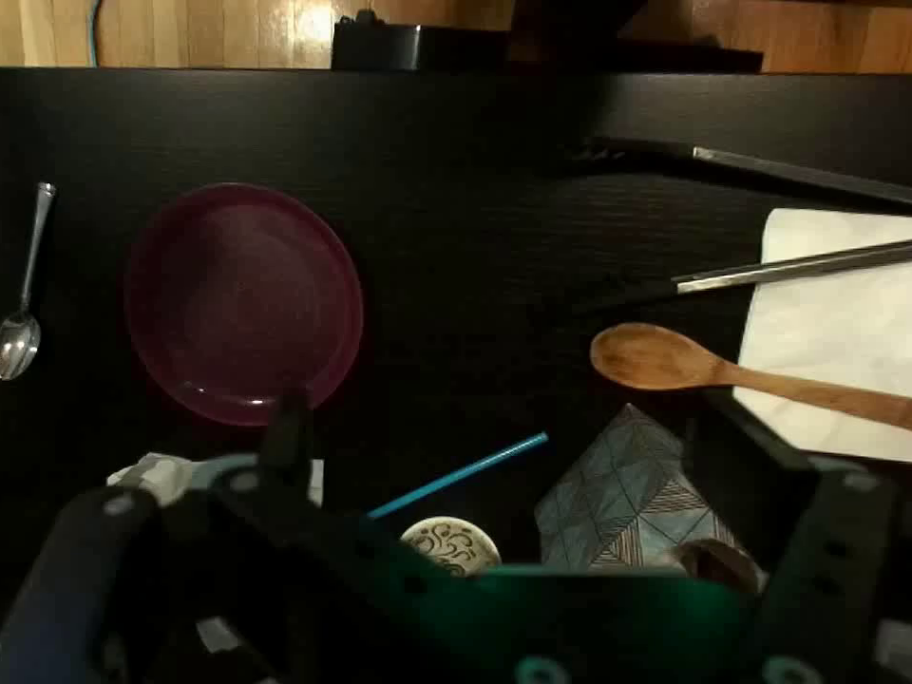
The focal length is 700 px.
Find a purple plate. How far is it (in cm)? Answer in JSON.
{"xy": [242, 297], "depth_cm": 54.0}
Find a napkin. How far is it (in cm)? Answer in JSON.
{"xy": [864, 329], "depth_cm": 46.6}
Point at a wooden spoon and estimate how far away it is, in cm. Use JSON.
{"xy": [644, 354], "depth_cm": 48.6}
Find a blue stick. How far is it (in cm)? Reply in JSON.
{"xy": [534, 440], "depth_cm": 53.1}
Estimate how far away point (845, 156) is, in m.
0.448
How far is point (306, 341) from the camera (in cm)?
54.0
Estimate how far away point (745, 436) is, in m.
0.137
